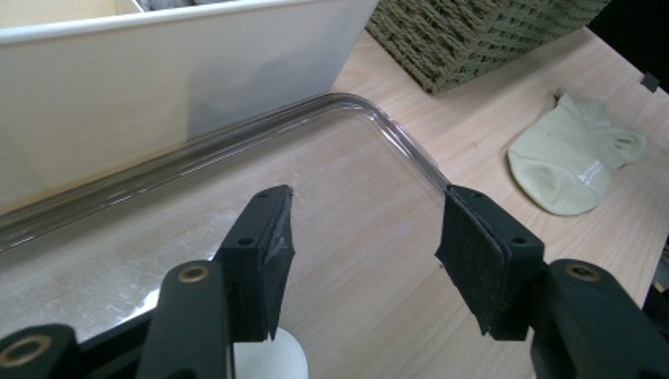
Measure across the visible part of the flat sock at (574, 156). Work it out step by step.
Actual span ≈ 8.0 cm
Edge pixels: (534, 123), (608, 184)
Span in the image = √((608 − 534)² + (184 − 123)²) = 96 px
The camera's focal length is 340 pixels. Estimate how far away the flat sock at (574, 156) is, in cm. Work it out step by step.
Depth = focal length × actual span ÷ span in the image = 340 × 8.0 ÷ 96 = 28.3 cm
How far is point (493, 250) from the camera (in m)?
0.074
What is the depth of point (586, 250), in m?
0.234
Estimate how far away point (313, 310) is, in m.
0.150
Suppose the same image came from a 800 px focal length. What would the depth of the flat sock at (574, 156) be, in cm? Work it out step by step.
Depth = focal length × actual span ÷ span in the image = 800 × 8.0 ÷ 96 = 66.7 cm
